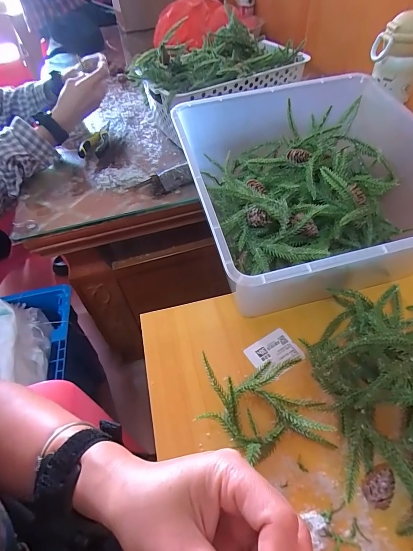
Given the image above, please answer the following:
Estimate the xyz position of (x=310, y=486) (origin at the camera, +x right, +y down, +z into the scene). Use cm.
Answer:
(9.6, 19.5, 29.0)

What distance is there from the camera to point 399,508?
275 mm

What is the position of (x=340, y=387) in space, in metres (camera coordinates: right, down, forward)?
(0.132, 0.110, 0.309)

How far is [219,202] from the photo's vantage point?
0.461 meters

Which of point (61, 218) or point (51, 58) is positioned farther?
point (51, 58)

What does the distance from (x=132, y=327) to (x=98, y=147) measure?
1.393 feet

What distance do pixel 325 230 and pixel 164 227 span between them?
0.962 ft

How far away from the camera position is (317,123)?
0.472 meters

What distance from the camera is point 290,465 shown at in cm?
30.2

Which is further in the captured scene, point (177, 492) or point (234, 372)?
point (234, 372)

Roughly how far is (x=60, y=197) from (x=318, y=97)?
18.20 inches

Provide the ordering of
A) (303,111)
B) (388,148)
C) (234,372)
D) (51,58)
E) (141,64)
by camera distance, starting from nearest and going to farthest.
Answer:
(234,372)
(388,148)
(303,111)
(141,64)
(51,58)

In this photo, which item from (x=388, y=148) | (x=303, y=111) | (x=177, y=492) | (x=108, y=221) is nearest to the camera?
(x=177, y=492)

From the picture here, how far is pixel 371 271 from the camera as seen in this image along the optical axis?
42.7 centimetres

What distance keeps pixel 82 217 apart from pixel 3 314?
0.977ft

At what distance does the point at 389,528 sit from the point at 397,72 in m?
0.667

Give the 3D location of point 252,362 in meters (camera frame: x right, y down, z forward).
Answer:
(0.055, 0.103, 0.373)

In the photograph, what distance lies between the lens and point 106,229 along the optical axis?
542mm

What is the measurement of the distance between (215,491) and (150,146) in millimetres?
663

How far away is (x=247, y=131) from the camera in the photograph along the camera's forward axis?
515mm

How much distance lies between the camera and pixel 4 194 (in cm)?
62.5

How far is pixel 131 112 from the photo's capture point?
2.674 feet

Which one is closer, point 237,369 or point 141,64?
point 237,369
